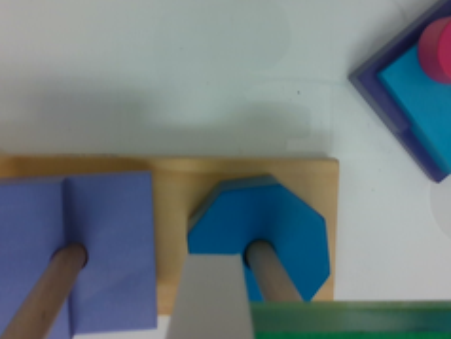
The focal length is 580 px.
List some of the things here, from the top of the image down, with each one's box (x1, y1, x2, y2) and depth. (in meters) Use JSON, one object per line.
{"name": "purple rectangular block", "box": [64, 172, 157, 333], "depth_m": 0.286}
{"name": "blue octagonal block", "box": [188, 176, 330, 301], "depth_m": 0.292}

